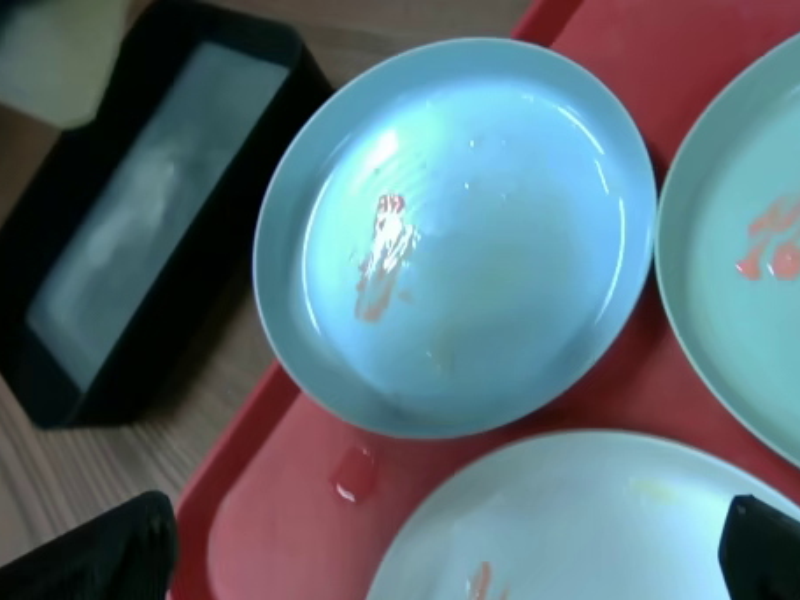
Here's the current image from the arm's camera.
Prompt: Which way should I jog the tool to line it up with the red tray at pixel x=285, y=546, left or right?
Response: left

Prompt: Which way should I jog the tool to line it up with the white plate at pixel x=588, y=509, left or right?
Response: right

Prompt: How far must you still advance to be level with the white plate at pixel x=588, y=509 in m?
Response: 0.091 m

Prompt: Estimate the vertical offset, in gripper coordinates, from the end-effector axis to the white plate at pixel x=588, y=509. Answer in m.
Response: 0.083 m down

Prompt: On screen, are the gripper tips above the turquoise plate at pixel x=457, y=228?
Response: no

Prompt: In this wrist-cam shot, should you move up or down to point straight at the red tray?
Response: down

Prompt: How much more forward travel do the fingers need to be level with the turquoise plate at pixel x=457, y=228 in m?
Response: 0.185 m

